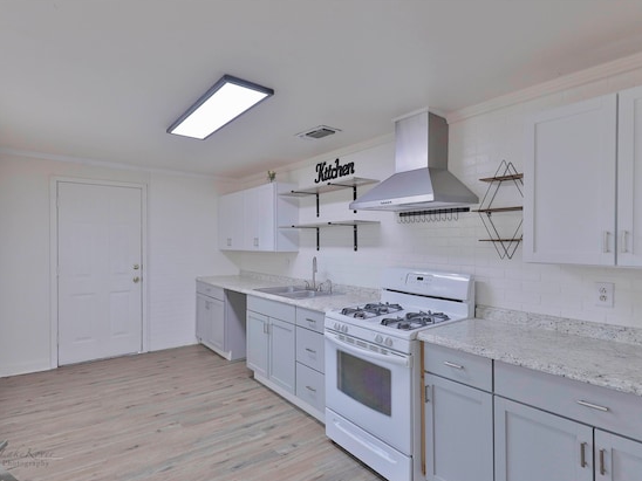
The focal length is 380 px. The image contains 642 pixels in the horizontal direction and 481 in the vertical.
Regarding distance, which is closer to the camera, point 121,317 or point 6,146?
point 6,146

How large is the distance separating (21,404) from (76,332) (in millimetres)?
1147

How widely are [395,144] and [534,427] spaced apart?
6.69ft

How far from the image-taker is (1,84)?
2293mm

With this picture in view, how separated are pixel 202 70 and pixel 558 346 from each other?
2340 millimetres

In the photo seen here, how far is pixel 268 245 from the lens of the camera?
4.27 m

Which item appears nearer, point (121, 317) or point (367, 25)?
point (367, 25)

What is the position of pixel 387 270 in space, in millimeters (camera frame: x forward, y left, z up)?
(3046, -544, -249)

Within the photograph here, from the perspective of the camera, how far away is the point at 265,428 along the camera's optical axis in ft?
9.46

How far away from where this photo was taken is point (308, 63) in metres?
2.00

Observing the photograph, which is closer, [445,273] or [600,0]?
[600,0]

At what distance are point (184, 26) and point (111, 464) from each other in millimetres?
2612

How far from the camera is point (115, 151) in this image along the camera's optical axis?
3.97 metres

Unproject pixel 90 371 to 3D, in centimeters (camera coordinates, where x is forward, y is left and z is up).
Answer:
(416, 249, -143)

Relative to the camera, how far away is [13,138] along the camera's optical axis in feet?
11.6

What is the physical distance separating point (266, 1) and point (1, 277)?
416 centimetres

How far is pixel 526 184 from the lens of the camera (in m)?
1.99

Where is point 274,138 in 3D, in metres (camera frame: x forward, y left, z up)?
(3.39, 0.41, 0.91)

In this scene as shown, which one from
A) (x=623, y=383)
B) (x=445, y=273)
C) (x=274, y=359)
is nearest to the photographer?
(x=623, y=383)

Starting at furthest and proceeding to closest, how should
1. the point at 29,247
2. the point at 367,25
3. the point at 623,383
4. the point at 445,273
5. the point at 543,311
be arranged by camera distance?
the point at 29,247
the point at 445,273
the point at 543,311
the point at 367,25
the point at 623,383

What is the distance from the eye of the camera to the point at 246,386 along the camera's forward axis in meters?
3.70

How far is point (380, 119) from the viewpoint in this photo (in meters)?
2.86

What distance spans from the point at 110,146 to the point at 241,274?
2403mm
